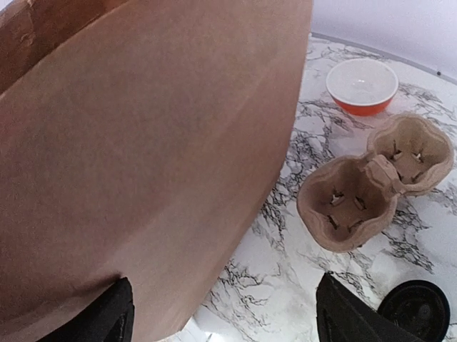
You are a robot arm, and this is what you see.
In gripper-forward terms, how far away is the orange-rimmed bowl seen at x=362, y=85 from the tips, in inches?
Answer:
12.5 inches.
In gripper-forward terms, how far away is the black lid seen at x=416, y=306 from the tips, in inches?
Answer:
1.4 inches.
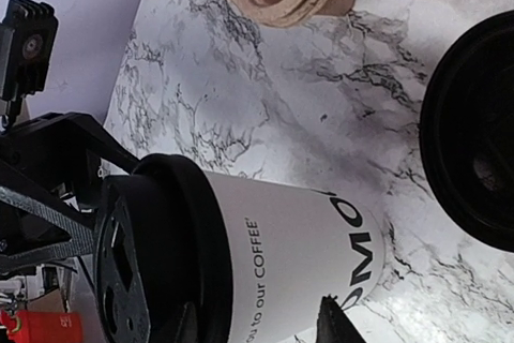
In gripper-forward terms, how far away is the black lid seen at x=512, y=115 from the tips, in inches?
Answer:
2.1 inches.
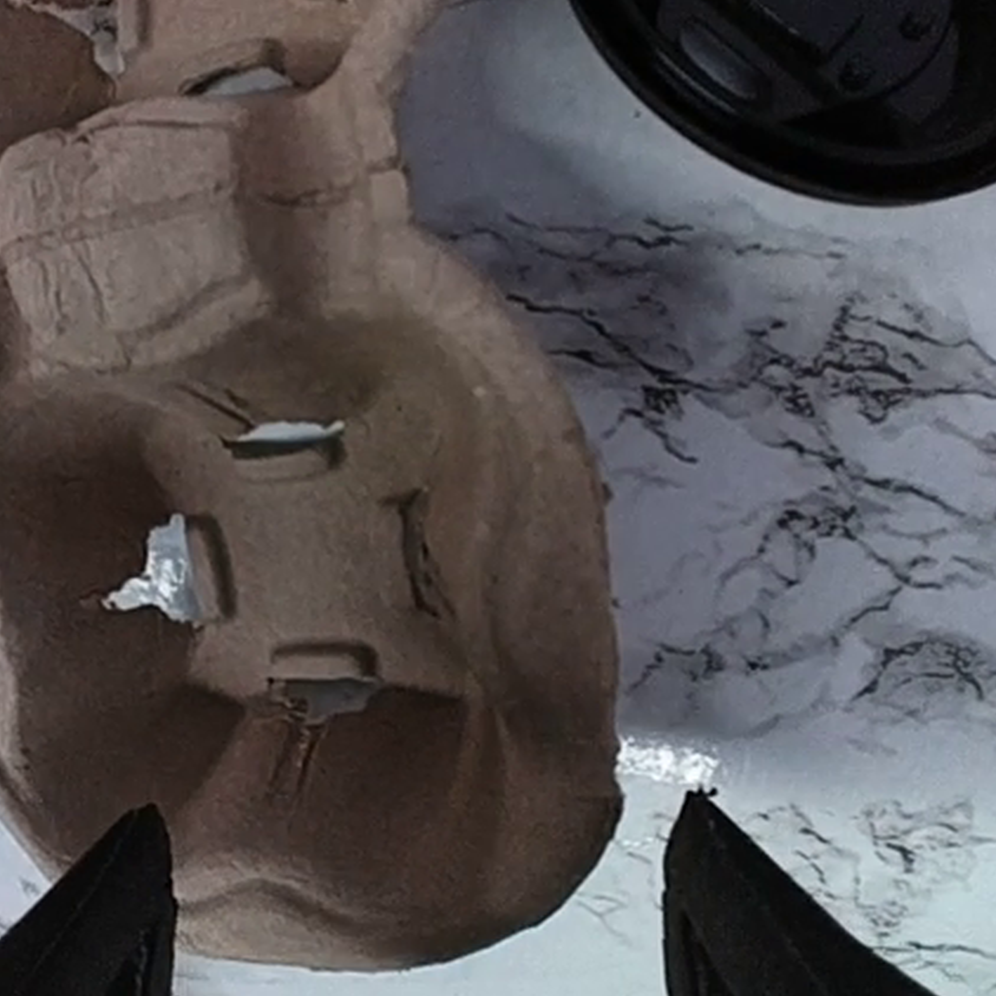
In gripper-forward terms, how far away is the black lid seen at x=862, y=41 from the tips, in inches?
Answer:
2.6 inches.
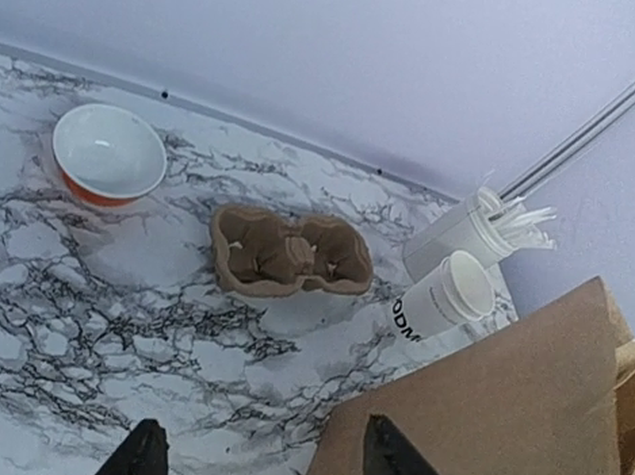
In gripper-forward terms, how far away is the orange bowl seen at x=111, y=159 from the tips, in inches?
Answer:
14.7 inches.
